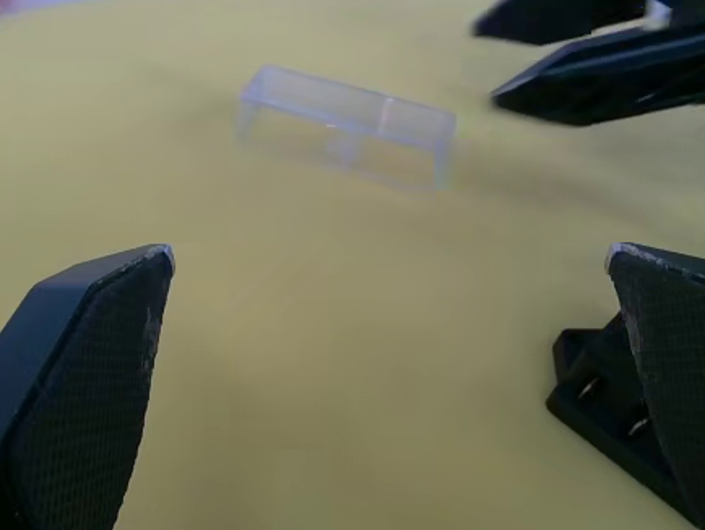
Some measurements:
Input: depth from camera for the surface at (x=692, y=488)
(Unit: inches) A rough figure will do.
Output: Roughly 3 in.
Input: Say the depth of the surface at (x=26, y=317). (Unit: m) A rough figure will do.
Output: Roughly 0.07 m.
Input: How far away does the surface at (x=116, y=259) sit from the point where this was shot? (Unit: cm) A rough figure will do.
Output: Roughly 9 cm.
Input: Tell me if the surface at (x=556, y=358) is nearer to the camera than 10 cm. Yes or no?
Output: No.
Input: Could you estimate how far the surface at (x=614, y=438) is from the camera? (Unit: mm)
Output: Roughly 186 mm.
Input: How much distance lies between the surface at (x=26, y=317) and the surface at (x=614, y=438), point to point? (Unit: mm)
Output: Roughly 166 mm.
